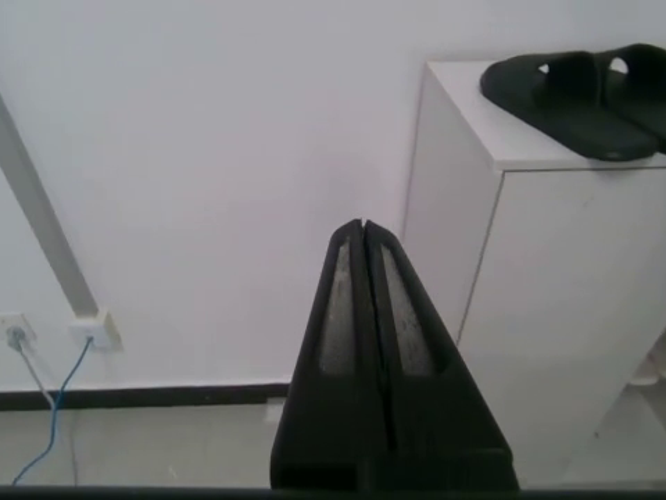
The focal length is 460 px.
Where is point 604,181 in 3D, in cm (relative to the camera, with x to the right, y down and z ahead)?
(20.9, -5.3, 35.1)

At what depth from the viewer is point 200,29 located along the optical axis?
0.507 metres

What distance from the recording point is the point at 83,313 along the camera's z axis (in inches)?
28.99

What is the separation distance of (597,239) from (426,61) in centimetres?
28.2

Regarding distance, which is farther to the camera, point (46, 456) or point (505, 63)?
point (46, 456)

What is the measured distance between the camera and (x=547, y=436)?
0.625 metres

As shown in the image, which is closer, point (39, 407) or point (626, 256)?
point (626, 256)

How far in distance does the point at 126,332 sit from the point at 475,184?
2.165 feet

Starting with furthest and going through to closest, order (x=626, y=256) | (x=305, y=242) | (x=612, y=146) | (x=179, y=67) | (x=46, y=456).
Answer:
(x=46, y=456)
(x=305, y=242)
(x=179, y=67)
(x=626, y=256)
(x=612, y=146)

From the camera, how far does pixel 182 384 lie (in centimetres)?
88.8

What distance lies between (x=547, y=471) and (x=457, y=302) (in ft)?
1.472

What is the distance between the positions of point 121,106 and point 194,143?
9.5 cm

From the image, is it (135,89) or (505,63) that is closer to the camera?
(505,63)

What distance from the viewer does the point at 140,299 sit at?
0.742 meters

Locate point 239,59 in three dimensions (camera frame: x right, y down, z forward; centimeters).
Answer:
(-11.0, -22.3, 52.8)

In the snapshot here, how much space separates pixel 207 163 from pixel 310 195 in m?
0.145

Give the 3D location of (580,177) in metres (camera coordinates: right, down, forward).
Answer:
(0.188, -0.055, 0.346)

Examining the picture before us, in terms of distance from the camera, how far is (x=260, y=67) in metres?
0.535

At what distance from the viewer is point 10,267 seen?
68.4 cm

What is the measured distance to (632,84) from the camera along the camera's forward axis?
1.391 ft

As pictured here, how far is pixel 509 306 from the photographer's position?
0.432 meters

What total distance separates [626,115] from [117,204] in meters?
0.603

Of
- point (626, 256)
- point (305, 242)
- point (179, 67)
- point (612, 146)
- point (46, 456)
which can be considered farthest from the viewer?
point (46, 456)
